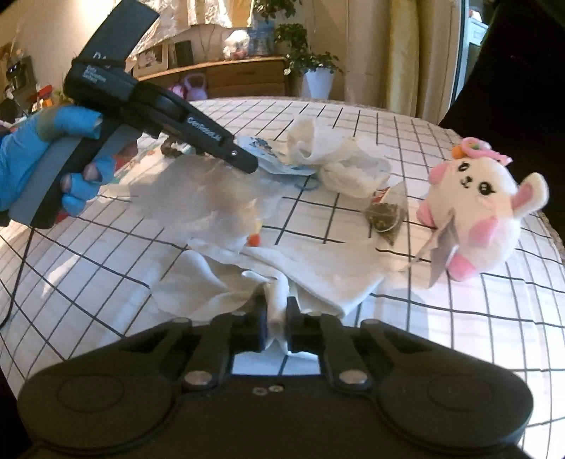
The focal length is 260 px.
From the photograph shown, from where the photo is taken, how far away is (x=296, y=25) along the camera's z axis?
1.319m

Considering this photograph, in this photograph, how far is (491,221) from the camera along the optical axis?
0.463 ft

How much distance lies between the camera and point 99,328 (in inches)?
6.58

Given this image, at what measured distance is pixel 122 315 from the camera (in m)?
0.177

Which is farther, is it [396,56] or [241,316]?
[396,56]

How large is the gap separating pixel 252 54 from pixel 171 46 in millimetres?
662

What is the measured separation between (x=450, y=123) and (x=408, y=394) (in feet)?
2.278

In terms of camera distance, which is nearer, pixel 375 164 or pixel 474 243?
pixel 474 243

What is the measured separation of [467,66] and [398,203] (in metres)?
1.557

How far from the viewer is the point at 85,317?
6.82 inches

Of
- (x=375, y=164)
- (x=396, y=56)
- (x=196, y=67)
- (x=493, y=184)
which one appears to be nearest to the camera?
(x=493, y=184)

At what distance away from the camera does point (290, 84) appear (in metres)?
1.532

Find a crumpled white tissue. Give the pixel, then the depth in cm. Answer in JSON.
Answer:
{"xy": [338, 162], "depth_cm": 26.0}

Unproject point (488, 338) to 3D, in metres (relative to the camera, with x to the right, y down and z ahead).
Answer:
(0.159, 0.073, 0.141)

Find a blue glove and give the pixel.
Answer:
(21, 159)

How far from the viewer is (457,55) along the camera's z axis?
0.881 m

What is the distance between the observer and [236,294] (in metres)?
0.167

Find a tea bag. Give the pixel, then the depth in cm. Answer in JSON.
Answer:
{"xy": [385, 215], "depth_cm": 22.3}

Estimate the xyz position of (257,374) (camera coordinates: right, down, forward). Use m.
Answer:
(-0.013, 0.081, 0.147)

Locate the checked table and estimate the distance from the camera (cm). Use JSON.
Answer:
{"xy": [441, 335], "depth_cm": 15.2}

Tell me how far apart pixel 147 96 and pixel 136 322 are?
16.3 centimetres

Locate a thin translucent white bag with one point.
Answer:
(212, 198)
